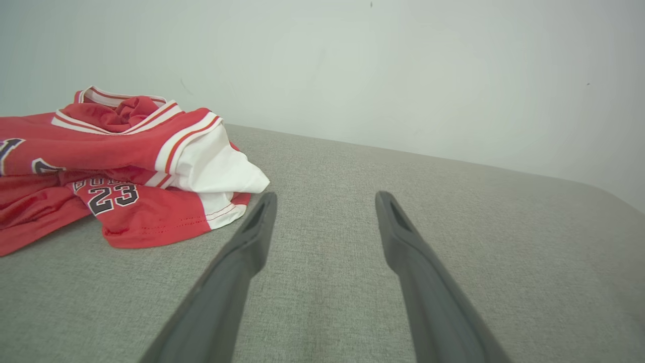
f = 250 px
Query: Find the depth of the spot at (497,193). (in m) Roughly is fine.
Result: 0.38m
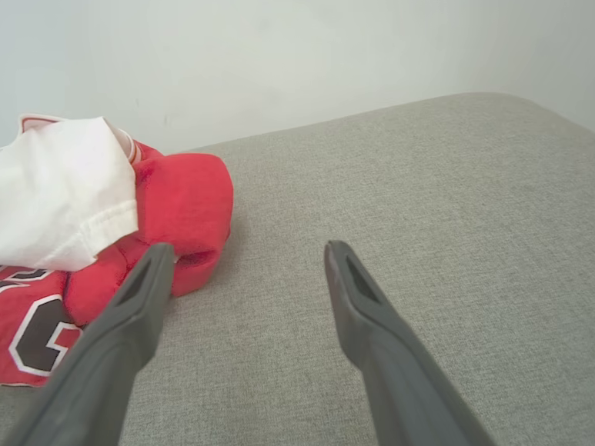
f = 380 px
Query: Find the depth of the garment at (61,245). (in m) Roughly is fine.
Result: 0.19m
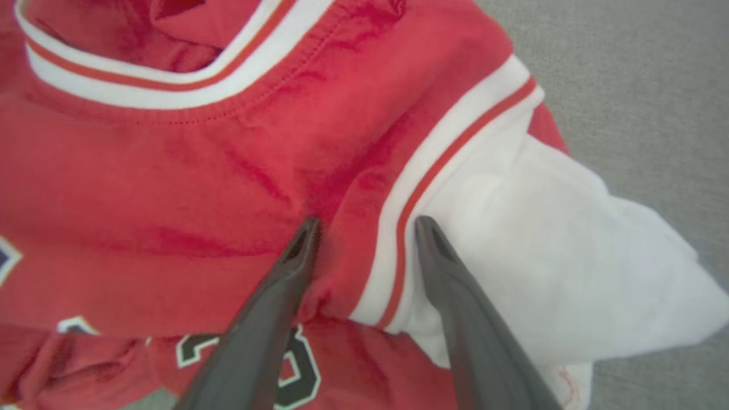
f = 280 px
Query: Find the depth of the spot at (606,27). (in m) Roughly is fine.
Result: 0.14m
